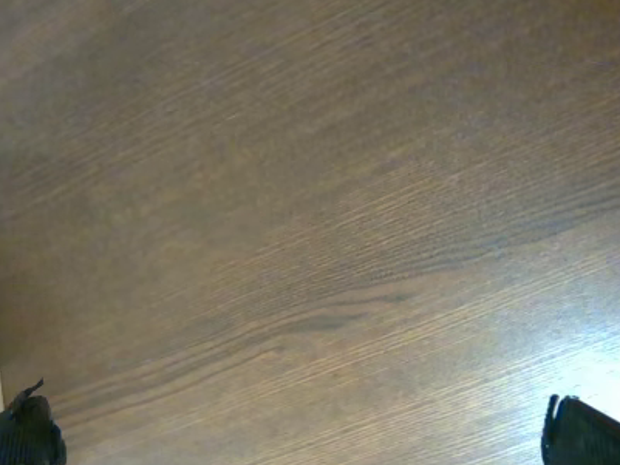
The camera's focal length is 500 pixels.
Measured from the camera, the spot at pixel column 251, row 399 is 37.2 cm away.
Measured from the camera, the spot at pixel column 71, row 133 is 38.5 cm away.
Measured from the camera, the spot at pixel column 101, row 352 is 38.7 cm away.
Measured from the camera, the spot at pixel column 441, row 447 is 35.6 cm away.
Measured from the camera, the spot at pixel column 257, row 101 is 36.5 cm away.
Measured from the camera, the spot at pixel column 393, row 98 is 35.3 cm away.
